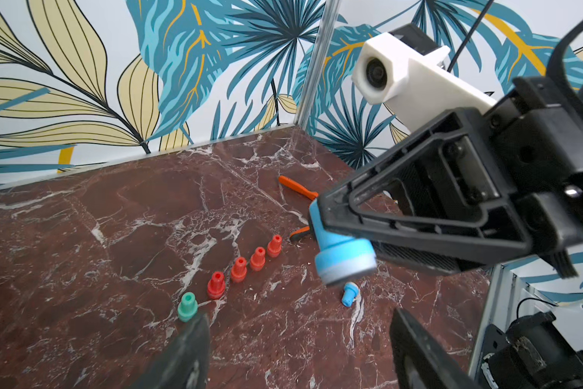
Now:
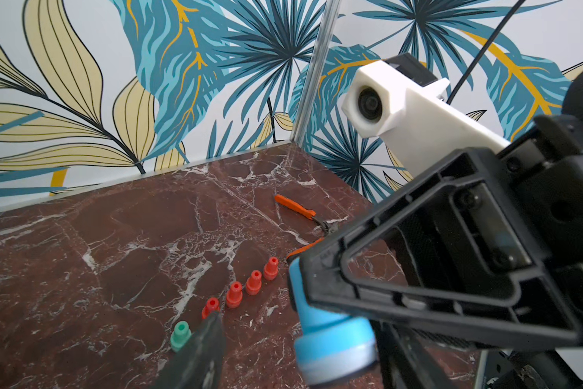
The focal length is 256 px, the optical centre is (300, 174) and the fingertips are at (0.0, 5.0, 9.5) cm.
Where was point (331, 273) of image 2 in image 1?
[341, 207]
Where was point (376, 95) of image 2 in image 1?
[382, 65]
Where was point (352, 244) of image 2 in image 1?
[357, 187]
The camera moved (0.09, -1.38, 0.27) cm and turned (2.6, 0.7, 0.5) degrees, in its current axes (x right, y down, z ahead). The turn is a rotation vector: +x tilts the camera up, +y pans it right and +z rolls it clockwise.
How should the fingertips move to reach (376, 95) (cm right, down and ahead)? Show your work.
Same point in image 1: (382, 65)
Lens distortion: small, but non-square pixels can throw off triangulation
Estimated depth ≈ 14.5 cm
Right of the camera ≈ 4.3 cm
Down from the camera ≈ -4.2 cm
From the fingertips = (right, down, depth) − fingertips = (4.3, -4.2, 14.5) − (0.0, 5.0, 9.5) = (4.3, -9.2, 5.0) cm
Between the fingers? no
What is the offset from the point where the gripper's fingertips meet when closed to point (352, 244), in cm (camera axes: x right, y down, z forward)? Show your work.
Same point in image 1: (357, 187)
Lens distortion: small, but non-square pixels can throw off triangulation
Estimated depth ≈ 8.8 cm
Right of the camera = (x − centre x) × depth ÷ focal length = (352 − 300) × 8.8 ÷ 256 = 1.8 cm
Down from the camera = (y − centre y) × depth ÷ focal length = (244 − 174) × 8.8 ÷ 256 = 2.4 cm
From the fingertips = (right, down, depth) − fingertips = (1.8, 2.4, 8.8) − (0.0, 5.0, 9.5) = (1.8, -2.6, -0.7) cm
Between the fingers? no
